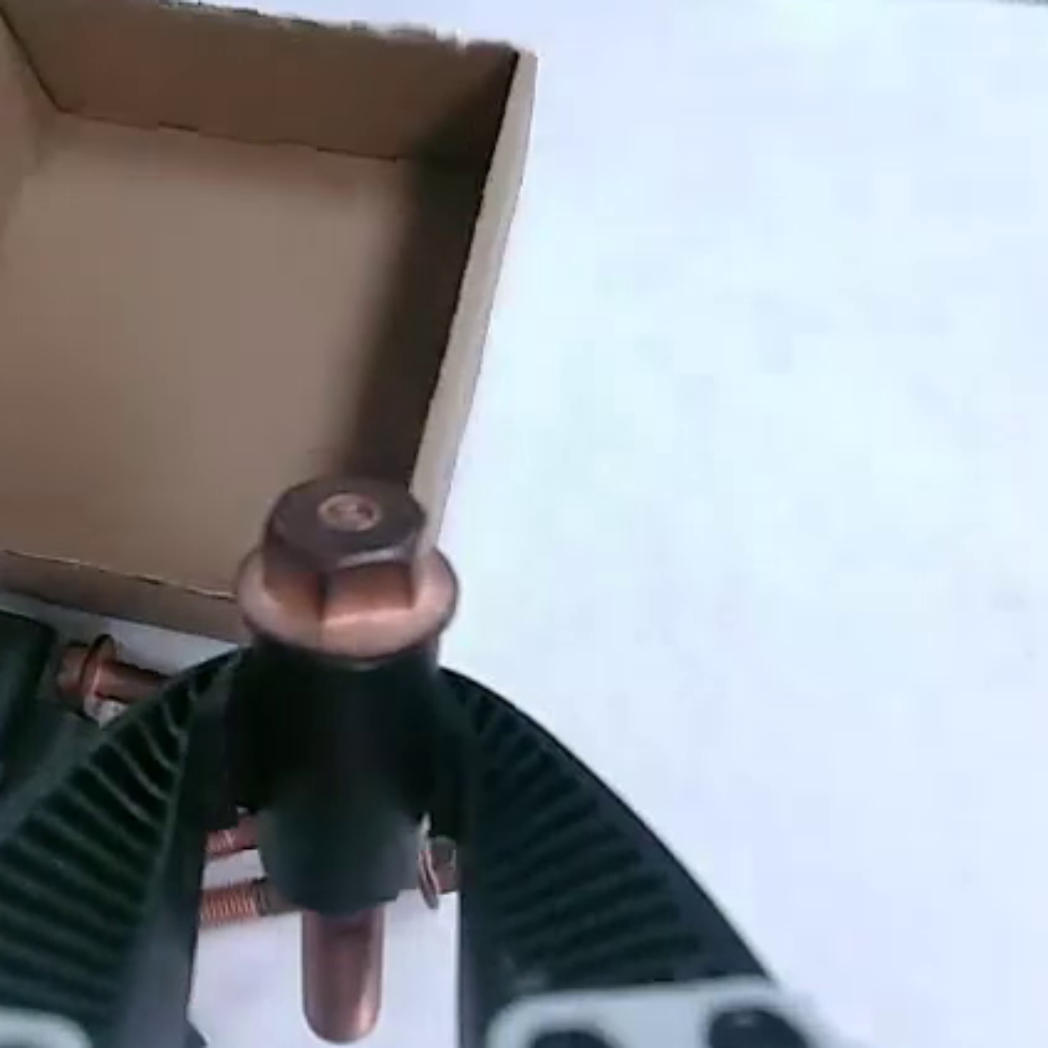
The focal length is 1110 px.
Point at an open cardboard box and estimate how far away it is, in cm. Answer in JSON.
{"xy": [199, 313], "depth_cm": 31.3}
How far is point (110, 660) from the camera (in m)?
0.27
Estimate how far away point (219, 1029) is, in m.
0.26
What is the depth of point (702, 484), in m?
0.28
